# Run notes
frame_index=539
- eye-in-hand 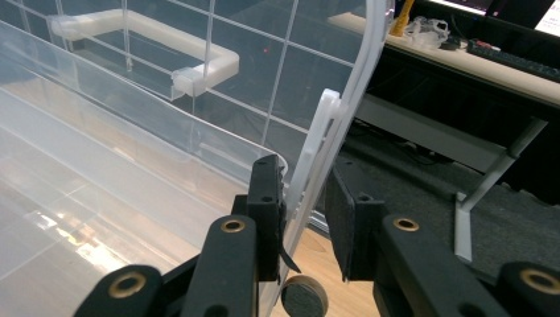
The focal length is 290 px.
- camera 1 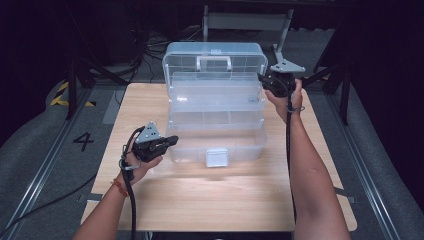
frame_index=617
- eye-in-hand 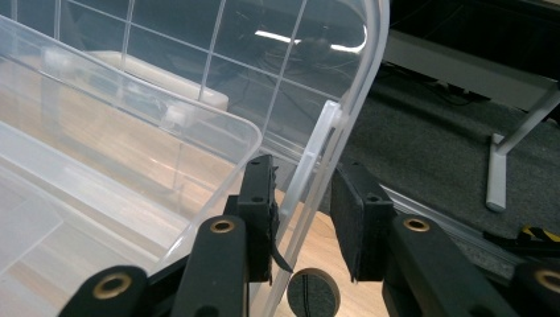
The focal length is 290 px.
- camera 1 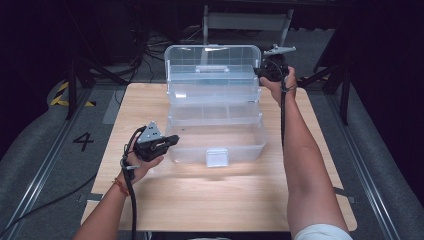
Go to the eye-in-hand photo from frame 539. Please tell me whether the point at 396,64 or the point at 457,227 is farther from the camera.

It's the point at 457,227.

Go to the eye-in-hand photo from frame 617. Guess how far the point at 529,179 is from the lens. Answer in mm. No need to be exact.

That's 1298 millimetres.

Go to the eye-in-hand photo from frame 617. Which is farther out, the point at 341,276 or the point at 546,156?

It would be the point at 546,156.

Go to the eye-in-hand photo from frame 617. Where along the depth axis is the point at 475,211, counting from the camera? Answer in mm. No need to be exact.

The depth is 1154 millimetres.

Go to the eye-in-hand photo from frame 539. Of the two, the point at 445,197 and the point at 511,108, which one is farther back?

The point at 445,197 is farther.

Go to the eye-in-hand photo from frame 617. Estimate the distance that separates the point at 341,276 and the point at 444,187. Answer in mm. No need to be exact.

They're about 1143 millimetres apart.

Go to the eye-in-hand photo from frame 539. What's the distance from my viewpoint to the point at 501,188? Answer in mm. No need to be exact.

It's about 1732 millimetres away.

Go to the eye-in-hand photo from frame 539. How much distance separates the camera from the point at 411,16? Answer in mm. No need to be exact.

Its depth is about 1134 millimetres.

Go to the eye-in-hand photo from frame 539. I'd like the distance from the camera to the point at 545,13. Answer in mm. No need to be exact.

The depth is 1048 millimetres.

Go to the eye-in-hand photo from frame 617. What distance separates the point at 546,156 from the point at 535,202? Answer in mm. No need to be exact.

I'd say 356 millimetres.

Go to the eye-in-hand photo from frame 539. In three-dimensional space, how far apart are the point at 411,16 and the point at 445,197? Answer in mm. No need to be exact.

Straight line: 957 millimetres.

